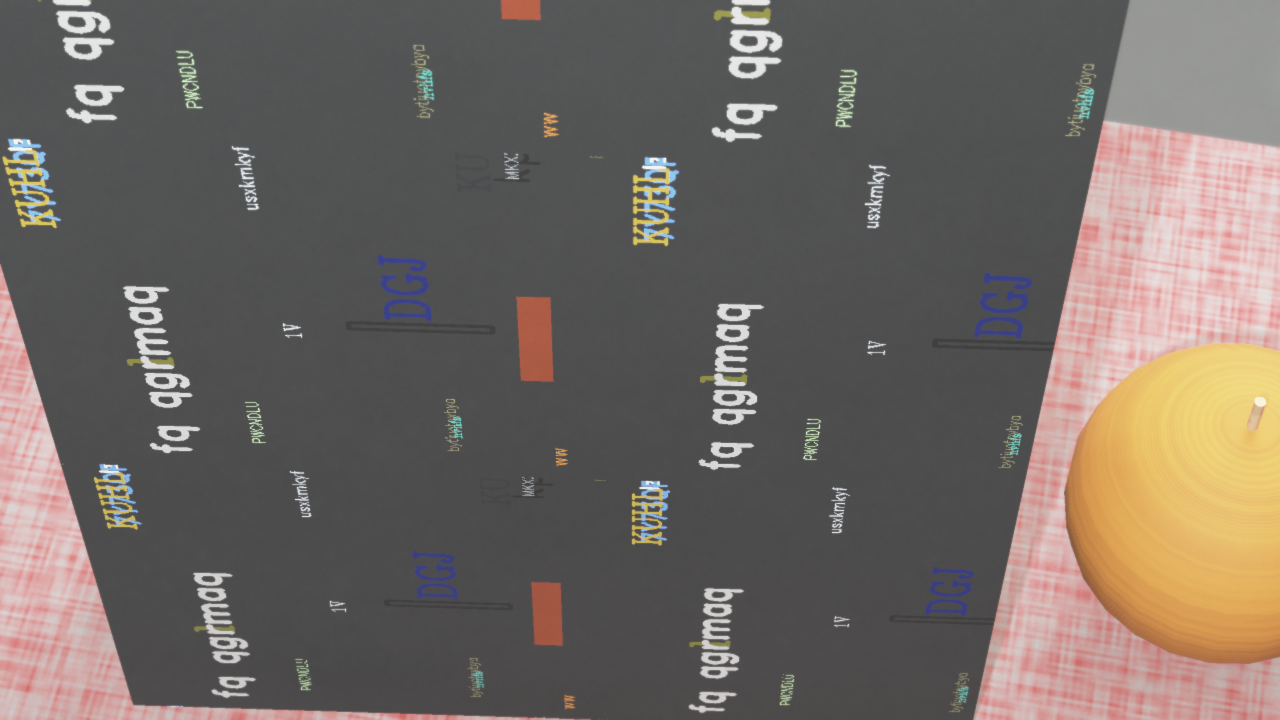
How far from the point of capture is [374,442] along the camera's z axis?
0.615 m

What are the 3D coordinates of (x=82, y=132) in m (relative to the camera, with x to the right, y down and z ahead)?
(-0.096, -0.039, 0.531)

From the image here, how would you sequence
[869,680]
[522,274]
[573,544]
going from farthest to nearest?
[869,680]
[573,544]
[522,274]

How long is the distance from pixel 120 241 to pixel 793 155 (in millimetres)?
125

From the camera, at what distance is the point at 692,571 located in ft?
2.151

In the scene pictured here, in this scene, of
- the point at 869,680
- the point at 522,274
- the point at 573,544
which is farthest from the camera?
the point at 869,680

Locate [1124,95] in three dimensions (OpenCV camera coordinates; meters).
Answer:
(0.265, -0.144, 1.681)

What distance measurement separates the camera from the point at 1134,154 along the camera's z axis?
31.80 inches

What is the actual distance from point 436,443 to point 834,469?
8.0 cm

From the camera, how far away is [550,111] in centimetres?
52.1

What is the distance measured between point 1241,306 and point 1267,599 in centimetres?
12.2

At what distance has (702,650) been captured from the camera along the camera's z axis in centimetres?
68.6

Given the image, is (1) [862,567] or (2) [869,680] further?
(2) [869,680]

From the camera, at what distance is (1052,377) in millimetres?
770

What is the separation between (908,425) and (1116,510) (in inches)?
4.07

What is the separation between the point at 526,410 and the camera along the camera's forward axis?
0.603 meters

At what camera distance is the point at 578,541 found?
0.646 metres

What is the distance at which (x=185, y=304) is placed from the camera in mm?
575

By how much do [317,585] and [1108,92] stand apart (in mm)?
233

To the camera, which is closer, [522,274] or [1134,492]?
[522,274]

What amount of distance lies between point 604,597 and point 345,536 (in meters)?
0.059

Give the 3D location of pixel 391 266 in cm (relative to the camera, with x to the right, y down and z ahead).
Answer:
(-4.5, -1.7, 56.2)
